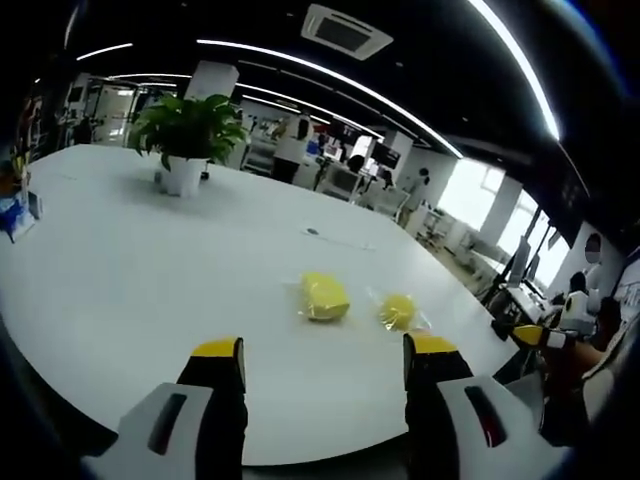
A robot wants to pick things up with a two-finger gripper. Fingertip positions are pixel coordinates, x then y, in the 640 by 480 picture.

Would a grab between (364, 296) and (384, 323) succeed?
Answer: No

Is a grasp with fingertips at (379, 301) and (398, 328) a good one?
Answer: Yes

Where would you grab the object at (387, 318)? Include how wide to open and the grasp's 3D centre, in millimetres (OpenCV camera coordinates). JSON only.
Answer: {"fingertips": [[380, 300], [396, 327]], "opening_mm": 84, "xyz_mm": [138, 158, 424]}

